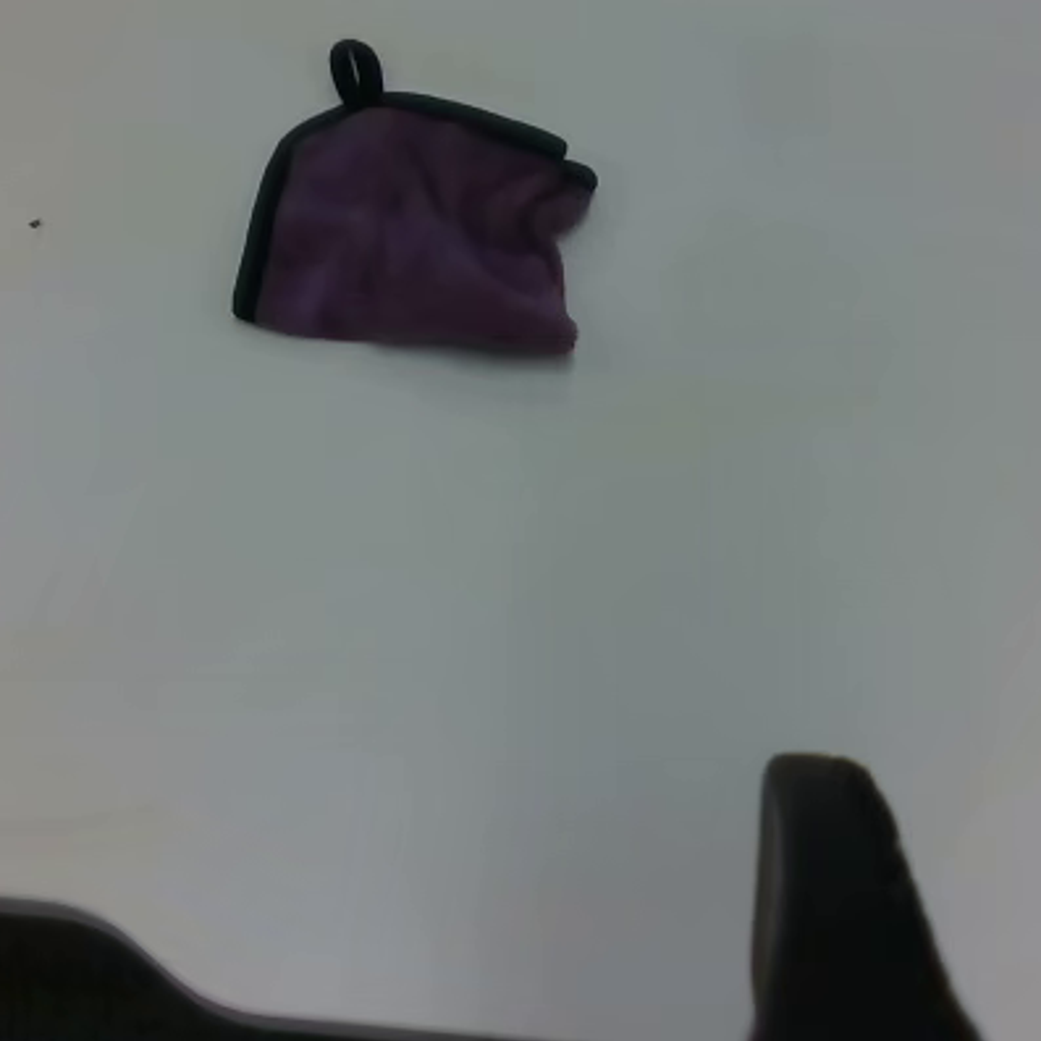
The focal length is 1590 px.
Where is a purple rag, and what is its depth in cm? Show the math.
Location: (415, 213)
Opposite edges: (266, 174), (554, 243)
Span in the image = sqrt((554 - 266)^2 + (243 - 174)^2) = 296 px
Physical span ≈ 10.7 cm
Distance from the camera = focal length * physical span / span in the image = 1590 * 10.7 / 296 = 57.5 cm
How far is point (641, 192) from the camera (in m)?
0.603
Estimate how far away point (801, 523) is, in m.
0.530
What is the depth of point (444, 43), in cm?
63.8
